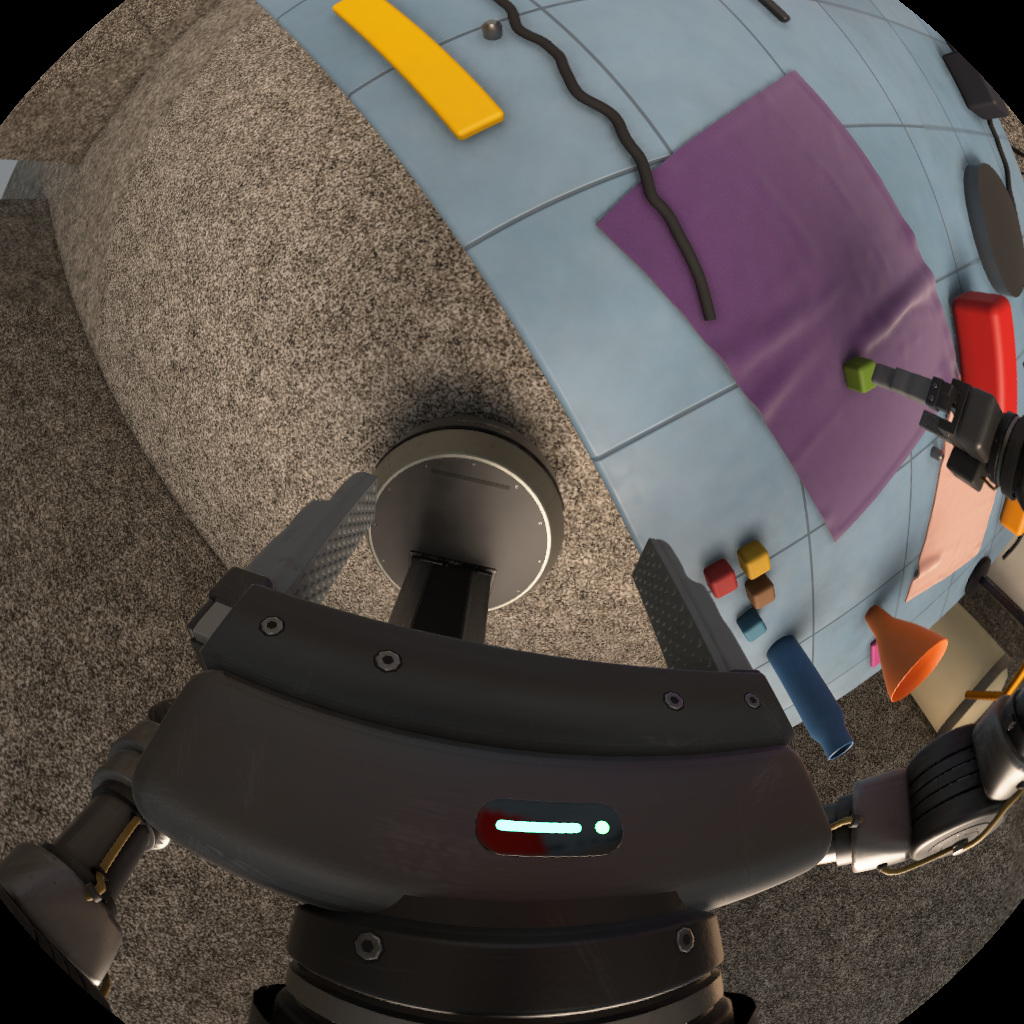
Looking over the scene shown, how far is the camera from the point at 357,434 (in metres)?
1.10

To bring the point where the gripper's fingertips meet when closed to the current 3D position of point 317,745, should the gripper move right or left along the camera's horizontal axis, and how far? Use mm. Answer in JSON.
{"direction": "left", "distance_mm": 25}

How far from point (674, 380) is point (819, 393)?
0.633ft

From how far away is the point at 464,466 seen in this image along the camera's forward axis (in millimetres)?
876

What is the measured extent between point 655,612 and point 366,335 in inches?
43.13

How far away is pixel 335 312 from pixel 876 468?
126.9 cm

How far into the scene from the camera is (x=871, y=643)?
0.53m

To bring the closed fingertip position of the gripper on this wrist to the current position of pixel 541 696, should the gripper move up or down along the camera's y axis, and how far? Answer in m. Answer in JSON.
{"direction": "down", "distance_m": 0.023}

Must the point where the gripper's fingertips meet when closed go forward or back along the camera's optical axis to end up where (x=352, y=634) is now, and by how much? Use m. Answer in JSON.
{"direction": "back", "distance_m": 0.095}

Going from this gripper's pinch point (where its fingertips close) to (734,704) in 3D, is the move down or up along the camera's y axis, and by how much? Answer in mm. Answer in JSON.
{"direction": "down", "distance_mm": 32}

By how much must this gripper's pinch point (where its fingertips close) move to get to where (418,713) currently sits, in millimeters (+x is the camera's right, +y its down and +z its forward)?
(-14, 22, -104)

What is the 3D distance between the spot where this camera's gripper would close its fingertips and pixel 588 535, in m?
1.12

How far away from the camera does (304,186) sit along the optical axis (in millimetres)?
736

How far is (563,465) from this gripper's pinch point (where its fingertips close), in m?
1.01

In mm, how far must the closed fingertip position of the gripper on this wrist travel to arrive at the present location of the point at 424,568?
832

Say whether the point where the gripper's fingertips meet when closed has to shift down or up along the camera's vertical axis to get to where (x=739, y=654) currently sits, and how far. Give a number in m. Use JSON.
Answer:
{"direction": "down", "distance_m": 0.035}

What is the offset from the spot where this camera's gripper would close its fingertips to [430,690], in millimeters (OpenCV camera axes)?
(-13, 20, -100)

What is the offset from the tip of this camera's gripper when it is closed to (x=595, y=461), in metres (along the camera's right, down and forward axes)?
(0.084, -0.058, 0.230)

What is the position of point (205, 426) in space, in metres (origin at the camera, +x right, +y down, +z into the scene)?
(-1.111, -0.310, 1.071)

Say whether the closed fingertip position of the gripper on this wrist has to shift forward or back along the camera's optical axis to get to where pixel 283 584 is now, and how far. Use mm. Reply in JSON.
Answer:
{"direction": "back", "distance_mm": 73}
